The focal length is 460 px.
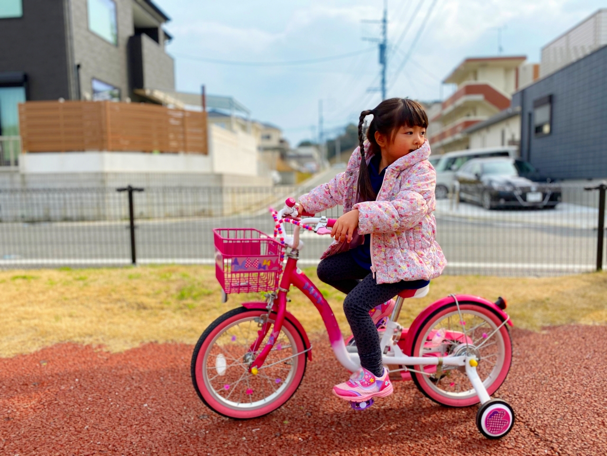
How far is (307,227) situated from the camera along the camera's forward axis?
2309mm

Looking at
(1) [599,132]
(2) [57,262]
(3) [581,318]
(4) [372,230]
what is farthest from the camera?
(1) [599,132]

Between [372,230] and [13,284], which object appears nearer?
[372,230]

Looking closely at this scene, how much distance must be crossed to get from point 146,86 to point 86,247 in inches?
573

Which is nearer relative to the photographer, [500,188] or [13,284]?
[13,284]

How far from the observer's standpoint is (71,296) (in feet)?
16.2

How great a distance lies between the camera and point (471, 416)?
8.87 feet

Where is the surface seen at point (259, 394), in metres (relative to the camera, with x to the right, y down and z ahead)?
(-0.28, 1.04, 2.87)

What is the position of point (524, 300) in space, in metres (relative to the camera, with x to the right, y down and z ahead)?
(2.27, 0.74, 4.70)

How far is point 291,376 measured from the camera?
269 centimetres

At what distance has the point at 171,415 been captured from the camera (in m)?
2.70

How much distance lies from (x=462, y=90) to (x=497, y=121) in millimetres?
9757

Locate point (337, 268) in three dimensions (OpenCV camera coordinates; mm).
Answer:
(190, 225, 2564)

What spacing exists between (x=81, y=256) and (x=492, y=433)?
729cm

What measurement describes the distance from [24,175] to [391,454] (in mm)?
16300

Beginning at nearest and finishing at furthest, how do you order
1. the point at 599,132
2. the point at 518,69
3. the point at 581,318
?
the point at 581,318 < the point at 599,132 < the point at 518,69

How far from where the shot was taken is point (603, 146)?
1474cm

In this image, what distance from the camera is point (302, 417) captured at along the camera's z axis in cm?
268

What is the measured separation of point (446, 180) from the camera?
18047 millimetres

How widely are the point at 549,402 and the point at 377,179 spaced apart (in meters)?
1.73

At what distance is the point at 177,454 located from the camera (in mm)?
2318

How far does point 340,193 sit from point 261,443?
1.41m
